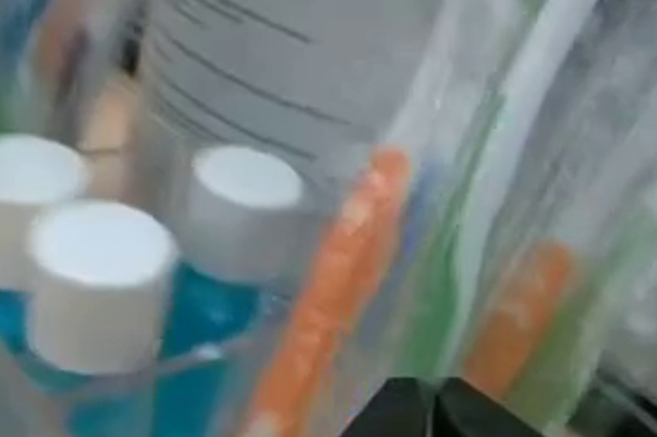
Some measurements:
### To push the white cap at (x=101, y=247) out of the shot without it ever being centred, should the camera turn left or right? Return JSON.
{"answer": "right"}

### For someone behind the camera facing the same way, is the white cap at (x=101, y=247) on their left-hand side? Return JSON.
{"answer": "yes"}

